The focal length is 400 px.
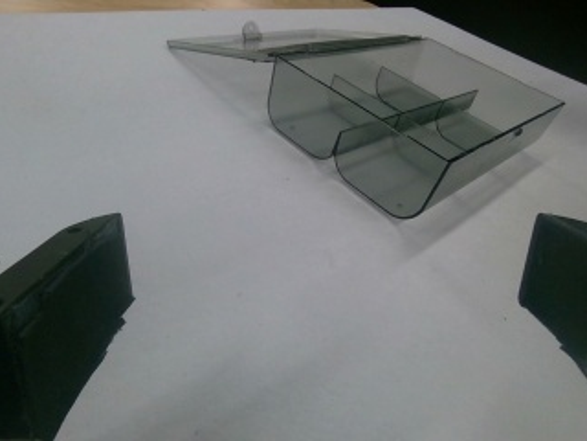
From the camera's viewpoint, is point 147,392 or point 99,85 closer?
point 147,392

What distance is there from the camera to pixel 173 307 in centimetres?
14.6

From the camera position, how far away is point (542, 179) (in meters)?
0.299

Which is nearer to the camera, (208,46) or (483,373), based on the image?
(483,373)

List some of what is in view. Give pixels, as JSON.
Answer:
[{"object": "box", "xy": [406, 129]}]

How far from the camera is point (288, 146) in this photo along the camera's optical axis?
0.251 m

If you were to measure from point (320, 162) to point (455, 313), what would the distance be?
116 mm

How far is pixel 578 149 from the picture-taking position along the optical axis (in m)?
0.359

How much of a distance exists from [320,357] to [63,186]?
13.7cm

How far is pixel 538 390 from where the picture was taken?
0.515 ft

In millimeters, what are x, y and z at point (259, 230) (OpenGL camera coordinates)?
(-16, -5, -188)

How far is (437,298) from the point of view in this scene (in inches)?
7.17

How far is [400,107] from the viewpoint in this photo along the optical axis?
33.2 cm

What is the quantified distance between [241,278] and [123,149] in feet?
0.339

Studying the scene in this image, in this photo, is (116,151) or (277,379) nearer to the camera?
(277,379)

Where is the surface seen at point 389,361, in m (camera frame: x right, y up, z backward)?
(0.036, -0.053, -0.151)

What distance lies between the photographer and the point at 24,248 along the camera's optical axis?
0.491 ft

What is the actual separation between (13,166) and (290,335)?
0.150 meters
